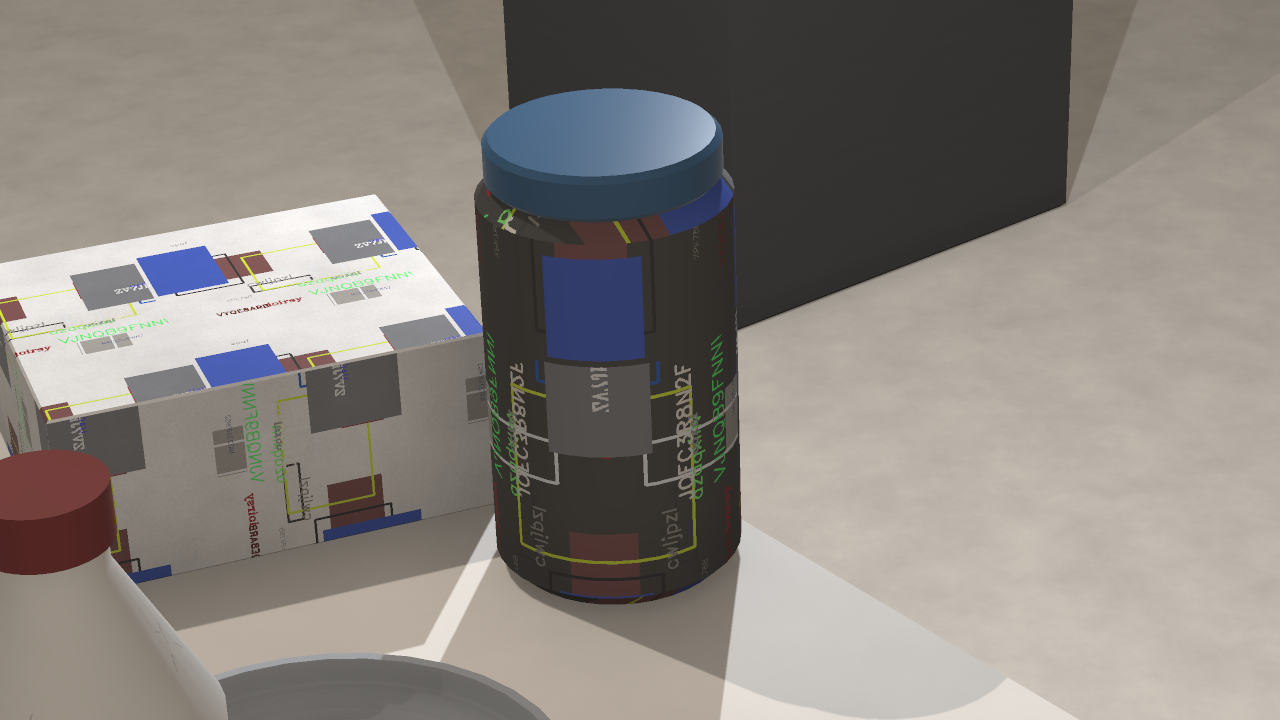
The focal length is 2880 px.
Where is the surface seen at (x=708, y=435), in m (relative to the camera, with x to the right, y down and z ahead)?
(0.021, 0.024, 0.904)

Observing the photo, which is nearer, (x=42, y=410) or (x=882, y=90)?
(x=42, y=410)

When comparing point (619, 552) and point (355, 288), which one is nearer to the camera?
point (619, 552)

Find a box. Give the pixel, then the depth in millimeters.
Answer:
(251,382), 929 millimeters

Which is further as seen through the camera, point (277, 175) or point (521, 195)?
point (277, 175)

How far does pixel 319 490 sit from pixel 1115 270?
5.882ft

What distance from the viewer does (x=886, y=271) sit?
104.87 inches

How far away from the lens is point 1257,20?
3225 mm

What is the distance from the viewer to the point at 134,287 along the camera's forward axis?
994 mm

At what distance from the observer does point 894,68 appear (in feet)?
8.46

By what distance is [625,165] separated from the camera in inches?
33.91

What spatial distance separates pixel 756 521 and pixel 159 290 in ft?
4.31

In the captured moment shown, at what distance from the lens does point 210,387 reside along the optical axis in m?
0.93

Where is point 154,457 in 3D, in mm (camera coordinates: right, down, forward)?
(-156, 31, 927)

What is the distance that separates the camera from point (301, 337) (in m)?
0.95

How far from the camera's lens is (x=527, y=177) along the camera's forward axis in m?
0.86

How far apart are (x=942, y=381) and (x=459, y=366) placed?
1551mm

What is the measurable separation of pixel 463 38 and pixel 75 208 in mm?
574
